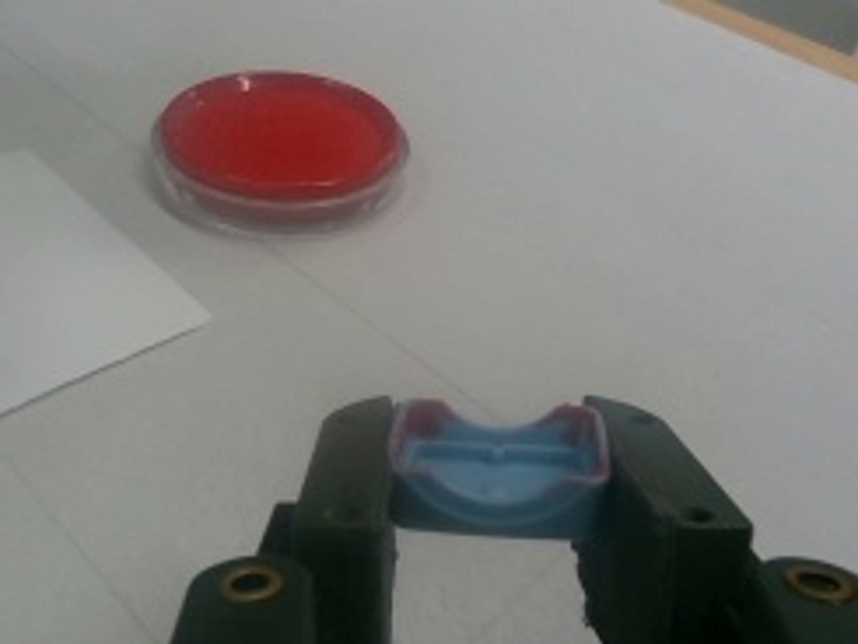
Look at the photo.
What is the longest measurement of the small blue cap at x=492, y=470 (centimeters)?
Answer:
I'd say 2.3 centimeters.
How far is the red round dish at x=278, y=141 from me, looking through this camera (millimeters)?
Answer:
Estimated at 237 millimeters.
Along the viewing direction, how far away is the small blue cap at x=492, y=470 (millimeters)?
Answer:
About 80 millimeters.
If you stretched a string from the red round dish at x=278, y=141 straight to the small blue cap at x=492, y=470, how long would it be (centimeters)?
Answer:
Around 18.9 centimeters, point to point.
